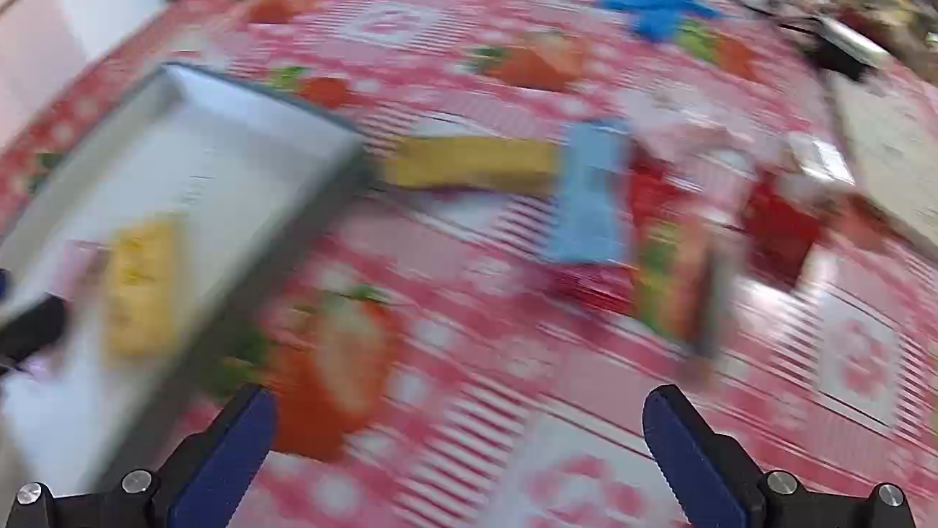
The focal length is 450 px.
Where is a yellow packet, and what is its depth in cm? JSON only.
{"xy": [473, 163], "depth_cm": 21.3}
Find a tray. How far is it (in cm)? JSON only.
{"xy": [195, 127], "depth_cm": 25.8}
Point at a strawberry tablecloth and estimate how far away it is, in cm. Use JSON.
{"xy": [570, 495], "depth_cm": 14.8}
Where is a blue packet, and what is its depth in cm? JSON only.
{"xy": [588, 192], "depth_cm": 19.1}
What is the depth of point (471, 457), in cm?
15.8
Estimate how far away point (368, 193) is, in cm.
22.4
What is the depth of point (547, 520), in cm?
14.4
